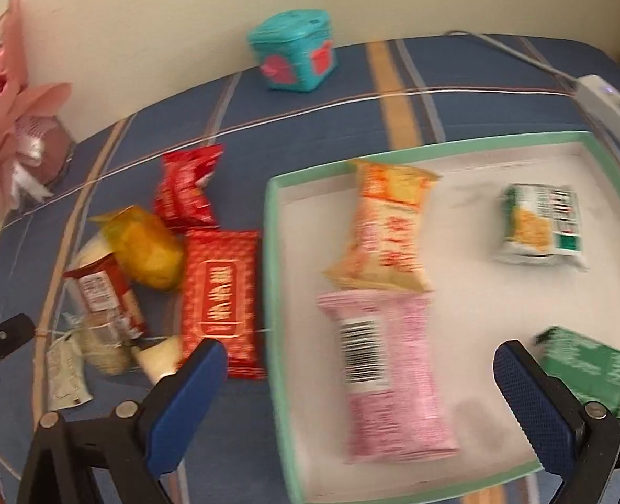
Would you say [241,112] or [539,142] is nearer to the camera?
[539,142]

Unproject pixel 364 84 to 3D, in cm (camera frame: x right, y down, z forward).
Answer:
(5.6, -19.0, 32.5)

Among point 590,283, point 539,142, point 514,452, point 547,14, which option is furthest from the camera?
point 547,14

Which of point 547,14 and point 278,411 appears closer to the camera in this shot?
point 278,411

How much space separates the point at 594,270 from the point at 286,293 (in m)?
0.23

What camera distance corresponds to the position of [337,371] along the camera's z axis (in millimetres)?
194

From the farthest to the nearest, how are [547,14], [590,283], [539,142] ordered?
[547,14] → [539,142] → [590,283]

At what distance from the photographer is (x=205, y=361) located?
3.74 inches

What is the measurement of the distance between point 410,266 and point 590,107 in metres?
0.31

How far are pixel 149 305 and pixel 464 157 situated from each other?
29.7 cm

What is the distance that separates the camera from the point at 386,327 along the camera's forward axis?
0.16m

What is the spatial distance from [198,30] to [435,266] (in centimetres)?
44.2

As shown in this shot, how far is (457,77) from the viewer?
0.983ft

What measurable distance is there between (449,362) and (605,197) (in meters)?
0.21

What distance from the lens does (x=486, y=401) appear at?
0.16 meters

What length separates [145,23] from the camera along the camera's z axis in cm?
33.8

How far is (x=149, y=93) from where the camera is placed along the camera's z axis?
44.0cm

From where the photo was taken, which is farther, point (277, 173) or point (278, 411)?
point (277, 173)

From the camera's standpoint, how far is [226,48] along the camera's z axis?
1.287ft

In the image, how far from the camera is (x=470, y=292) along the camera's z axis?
0.19m

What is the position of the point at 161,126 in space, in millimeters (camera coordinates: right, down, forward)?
(-218, -175, 402)

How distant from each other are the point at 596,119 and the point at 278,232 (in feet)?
1.20

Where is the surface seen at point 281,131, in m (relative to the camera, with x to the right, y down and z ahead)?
(-0.032, -0.124, 0.316)
